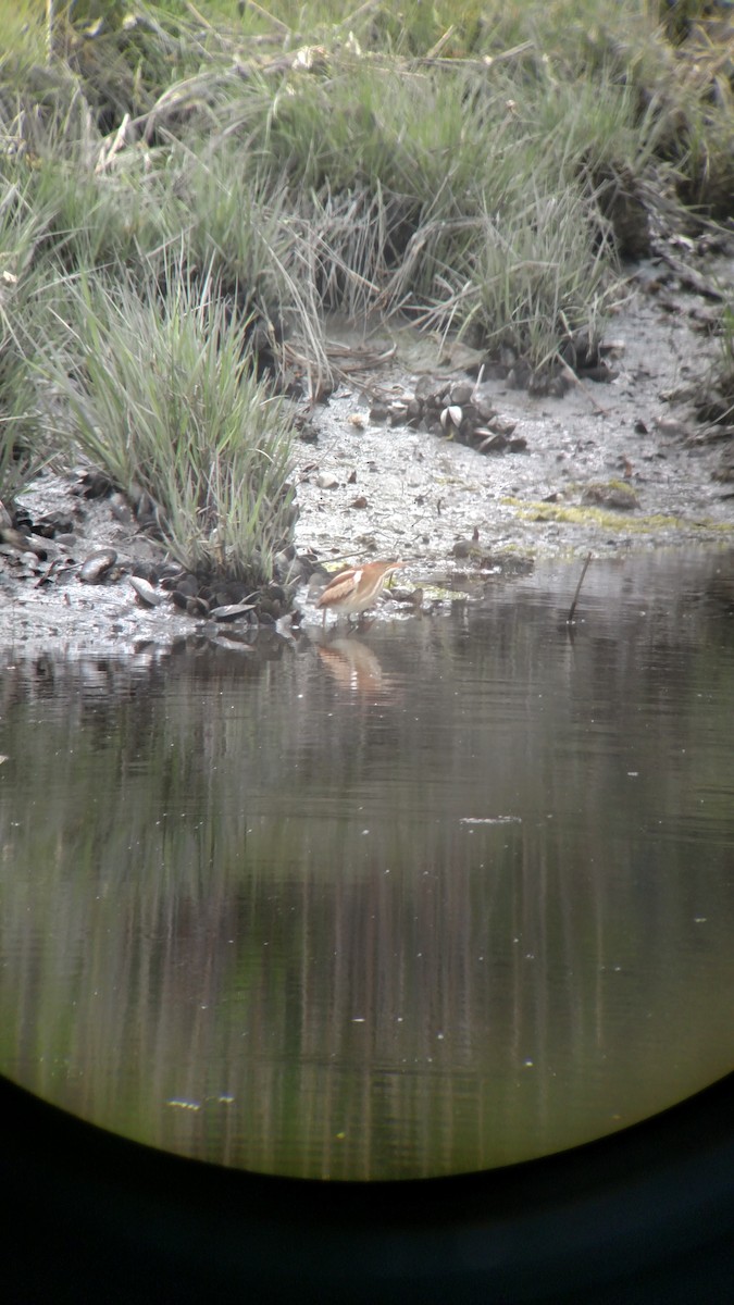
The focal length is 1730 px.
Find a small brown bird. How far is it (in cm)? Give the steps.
Position in the image: (356, 587)
Edge pixels: (316, 606), (405, 562)
Apparent span = sqrt((405 - 316)**2 + (606 - 562)**2) = 99 px
Actual span ~ 26.3 cm
Distance = focal length * actual span / apparent span = 1730 * 26.3 / 99 = 459.6 cm
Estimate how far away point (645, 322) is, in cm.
669.4
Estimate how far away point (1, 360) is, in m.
5.291
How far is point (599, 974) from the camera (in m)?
2.568
